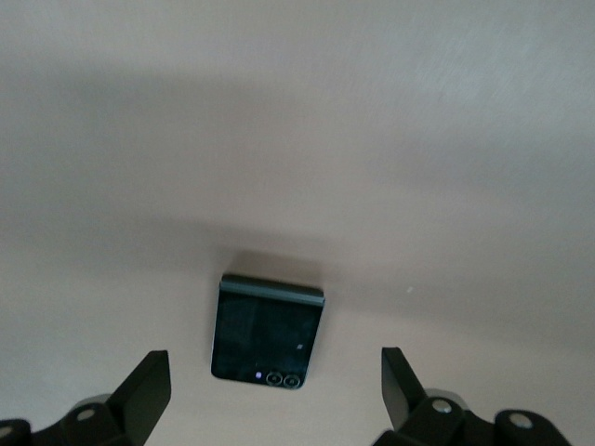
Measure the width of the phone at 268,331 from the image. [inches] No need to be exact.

3in

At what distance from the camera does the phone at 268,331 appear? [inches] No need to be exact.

10in

